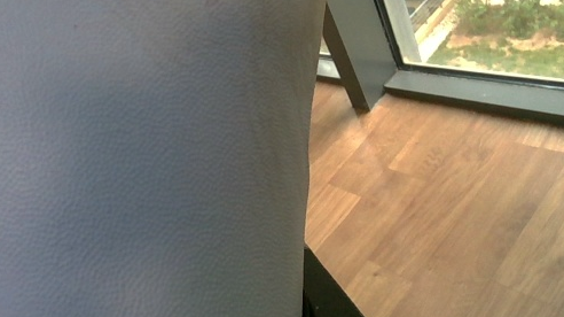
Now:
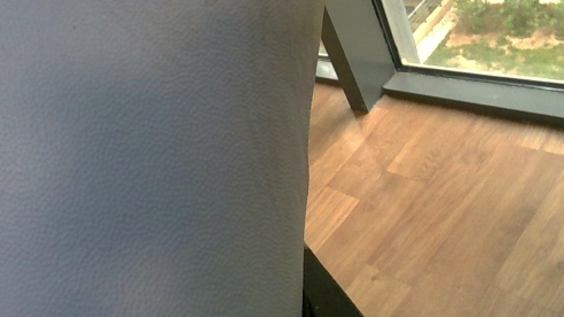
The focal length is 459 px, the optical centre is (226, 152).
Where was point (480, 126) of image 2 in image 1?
[481, 125]
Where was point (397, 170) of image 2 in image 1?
[398, 168]
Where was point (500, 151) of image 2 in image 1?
[501, 148]
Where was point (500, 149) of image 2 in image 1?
[501, 147]
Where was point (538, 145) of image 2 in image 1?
[538, 143]
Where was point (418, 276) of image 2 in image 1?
[420, 272]
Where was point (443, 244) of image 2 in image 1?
[444, 240]
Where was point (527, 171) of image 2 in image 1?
[528, 169]
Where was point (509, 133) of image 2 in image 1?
[510, 132]
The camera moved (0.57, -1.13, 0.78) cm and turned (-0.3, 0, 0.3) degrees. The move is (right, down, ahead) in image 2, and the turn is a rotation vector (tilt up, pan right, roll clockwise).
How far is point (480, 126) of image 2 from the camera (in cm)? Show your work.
Match in image 1: (481, 125)
Lens distortion: small
Without the rotation = (481, 125) rotated by (0.3, 0, -0.3) degrees = (481, 121)
Parallax in y = 121 - 126 = -5 px, too small to triangulate
Estimated depth: about 102.4 cm
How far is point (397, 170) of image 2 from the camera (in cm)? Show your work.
Match in image 1: (398, 168)
Lens distortion: small
Without the rotation = (398, 168) rotated by (0.3, 0, -0.3) degrees = (398, 165)
Parallax in y = 165 - 170 = -5 px, too small to triangulate
Estimated depth: about 104.9 cm
